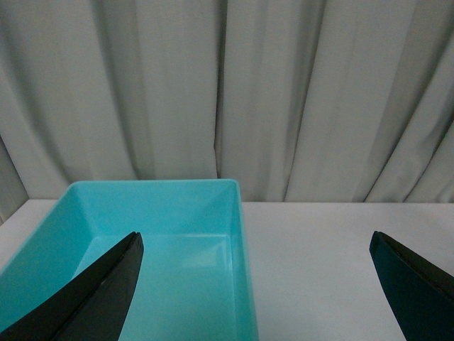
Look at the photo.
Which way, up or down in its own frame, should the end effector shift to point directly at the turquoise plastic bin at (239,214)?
down

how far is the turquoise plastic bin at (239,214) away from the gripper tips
~237 millimeters

